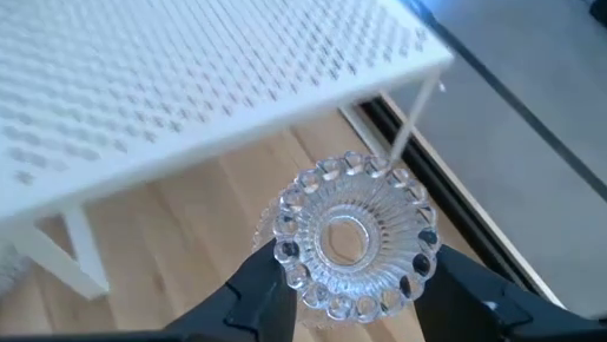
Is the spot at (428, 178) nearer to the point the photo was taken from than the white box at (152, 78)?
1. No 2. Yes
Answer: 1
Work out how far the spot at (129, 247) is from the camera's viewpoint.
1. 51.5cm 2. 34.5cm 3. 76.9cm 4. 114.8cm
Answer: 2
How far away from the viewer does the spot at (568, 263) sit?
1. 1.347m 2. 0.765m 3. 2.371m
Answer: 1
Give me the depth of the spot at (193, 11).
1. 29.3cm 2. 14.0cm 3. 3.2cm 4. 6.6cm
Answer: 1
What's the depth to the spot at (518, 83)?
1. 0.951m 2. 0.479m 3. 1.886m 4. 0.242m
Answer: 3
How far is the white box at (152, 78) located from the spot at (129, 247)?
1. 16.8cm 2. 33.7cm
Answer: 1
